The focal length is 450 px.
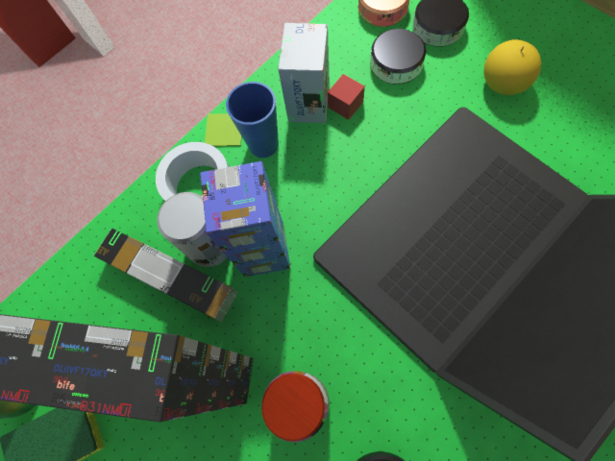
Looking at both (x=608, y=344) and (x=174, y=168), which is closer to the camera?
(x=608, y=344)

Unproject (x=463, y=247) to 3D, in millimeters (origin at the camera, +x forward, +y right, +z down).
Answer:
(613, 213, 23)

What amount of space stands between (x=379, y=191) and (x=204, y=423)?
0.390m

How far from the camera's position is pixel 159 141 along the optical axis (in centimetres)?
165.8

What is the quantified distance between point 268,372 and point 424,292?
0.231m

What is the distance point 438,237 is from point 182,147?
0.387 m

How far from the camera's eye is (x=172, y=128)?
5.491 ft

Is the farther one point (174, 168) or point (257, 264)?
point (174, 168)

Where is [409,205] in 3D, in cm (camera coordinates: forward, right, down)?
(63.9, 14.6, -3.6)

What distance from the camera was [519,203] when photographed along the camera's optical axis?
24.71 inches

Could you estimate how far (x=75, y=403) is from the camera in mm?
304

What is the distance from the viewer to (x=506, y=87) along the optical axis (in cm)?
65.9

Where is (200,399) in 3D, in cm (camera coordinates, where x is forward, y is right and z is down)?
(38.0, -9.1, 14.3)

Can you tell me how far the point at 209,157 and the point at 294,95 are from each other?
15.2 centimetres

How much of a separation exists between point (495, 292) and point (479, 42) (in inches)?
16.37

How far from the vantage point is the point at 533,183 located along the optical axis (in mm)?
636

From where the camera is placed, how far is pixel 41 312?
636mm

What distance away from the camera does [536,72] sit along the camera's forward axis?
64.7 cm

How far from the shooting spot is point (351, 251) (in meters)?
0.622

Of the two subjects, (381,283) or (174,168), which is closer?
(381,283)

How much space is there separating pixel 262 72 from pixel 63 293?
45.8 centimetres
